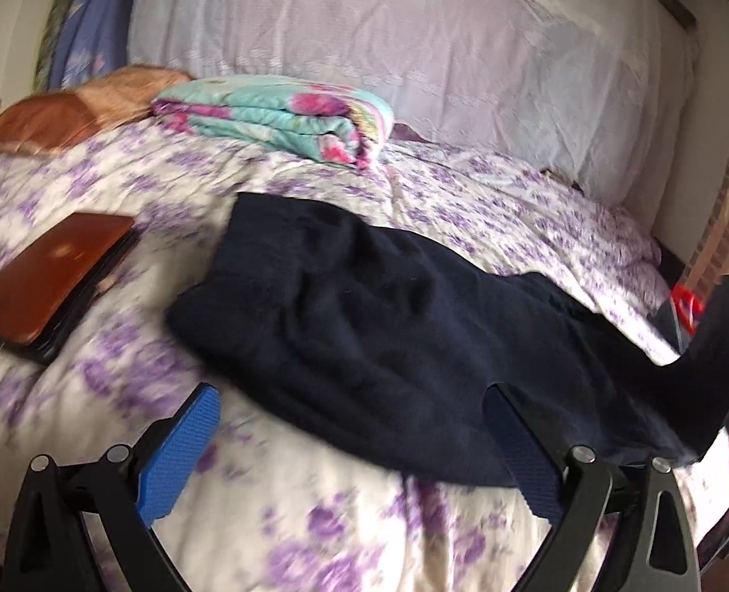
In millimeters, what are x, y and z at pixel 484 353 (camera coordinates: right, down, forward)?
(80, 38, 203)

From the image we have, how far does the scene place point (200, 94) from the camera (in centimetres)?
43.7

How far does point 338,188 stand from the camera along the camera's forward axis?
389mm

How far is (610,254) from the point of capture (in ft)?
2.320

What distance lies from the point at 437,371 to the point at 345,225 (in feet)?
0.338

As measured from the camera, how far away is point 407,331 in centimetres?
18.1

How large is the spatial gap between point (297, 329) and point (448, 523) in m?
0.122

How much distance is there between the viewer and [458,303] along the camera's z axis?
22.2 centimetres

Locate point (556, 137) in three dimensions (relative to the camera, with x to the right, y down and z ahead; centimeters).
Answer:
(55.1, -44.9, 71.7)

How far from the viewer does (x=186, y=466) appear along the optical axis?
0.074 m

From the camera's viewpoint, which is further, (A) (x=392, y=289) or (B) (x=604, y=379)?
(B) (x=604, y=379)

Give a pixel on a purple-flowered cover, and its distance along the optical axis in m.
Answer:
(301, 541), 0.092 m

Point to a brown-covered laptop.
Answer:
(50, 285)

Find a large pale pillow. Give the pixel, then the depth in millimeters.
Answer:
[406, 44], 662 millimeters

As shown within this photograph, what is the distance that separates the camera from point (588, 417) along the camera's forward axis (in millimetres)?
187

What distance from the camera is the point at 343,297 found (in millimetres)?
182

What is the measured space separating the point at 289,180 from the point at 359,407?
0.324 meters

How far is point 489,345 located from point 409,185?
16.04 inches

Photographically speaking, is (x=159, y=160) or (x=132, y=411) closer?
(x=132, y=411)

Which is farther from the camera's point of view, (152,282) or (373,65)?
(373,65)
